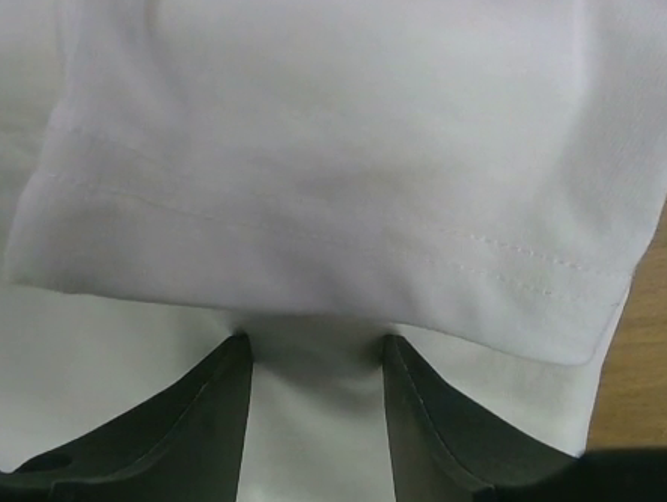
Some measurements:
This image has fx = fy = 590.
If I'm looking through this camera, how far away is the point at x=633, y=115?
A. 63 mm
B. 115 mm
B. 115 mm

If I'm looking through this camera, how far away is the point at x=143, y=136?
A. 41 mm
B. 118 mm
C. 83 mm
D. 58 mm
B. 118 mm

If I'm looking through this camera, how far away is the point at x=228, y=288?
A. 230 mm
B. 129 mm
B. 129 mm

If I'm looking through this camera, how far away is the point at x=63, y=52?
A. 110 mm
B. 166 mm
A. 110 mm

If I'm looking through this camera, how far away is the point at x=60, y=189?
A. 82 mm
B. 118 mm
B. 118 mm

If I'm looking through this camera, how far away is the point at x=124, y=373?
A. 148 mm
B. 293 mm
A. 148 mm

